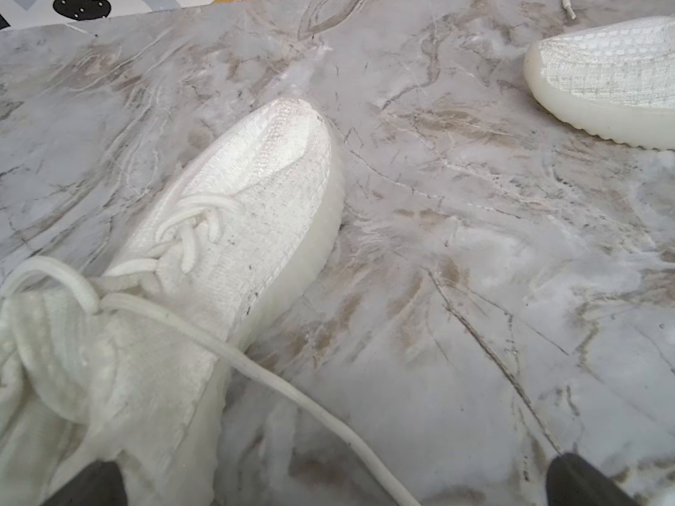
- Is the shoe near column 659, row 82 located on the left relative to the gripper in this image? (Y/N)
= N
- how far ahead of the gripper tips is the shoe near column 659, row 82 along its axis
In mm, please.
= 172
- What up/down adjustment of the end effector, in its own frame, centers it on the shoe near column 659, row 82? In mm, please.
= 51 up
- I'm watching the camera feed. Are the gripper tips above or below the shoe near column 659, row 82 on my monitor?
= below
